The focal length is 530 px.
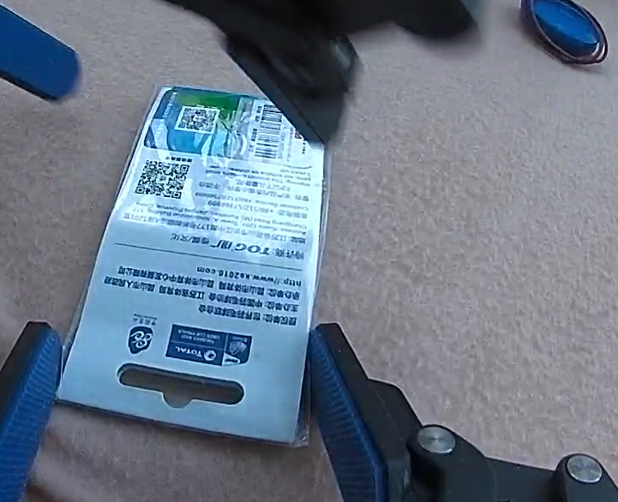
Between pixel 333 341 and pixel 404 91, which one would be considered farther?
pixel 404 91

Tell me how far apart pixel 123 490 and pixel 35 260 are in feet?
0.22

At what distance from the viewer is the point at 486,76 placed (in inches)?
8.70

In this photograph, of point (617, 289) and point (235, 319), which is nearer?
point (235, 319)

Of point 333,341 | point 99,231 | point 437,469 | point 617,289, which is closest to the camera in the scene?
point 437,469

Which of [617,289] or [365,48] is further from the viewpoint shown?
[365,48]

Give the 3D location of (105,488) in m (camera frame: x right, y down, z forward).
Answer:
(-0.042, 0.054, 0.103)

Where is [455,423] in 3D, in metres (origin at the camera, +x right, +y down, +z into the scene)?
(0.040, 0.045, 0.130)

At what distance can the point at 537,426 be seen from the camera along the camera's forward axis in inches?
5.26

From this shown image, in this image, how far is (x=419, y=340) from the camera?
0.14m

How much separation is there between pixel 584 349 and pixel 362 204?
0.09m

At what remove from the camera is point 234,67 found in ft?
0.63

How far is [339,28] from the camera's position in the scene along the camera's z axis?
0.07 m

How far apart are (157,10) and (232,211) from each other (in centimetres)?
12.5

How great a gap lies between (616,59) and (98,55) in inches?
11.40

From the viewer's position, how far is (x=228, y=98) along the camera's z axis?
0.513 ft

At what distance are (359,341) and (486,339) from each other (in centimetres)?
3.9

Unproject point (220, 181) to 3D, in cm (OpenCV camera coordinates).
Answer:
(-2.4, -1.9, 14.1)

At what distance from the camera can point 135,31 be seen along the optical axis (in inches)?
7.68

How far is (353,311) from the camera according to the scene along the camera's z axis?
0.14 metres

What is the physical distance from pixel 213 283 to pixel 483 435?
82mm

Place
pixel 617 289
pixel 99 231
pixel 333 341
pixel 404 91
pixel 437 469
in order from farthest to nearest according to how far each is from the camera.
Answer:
pixel 404 91 > pixel 617 289 > pixel 99 231 > pixel 333 341 > pixel 437 469

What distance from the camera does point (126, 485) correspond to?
10.5cm
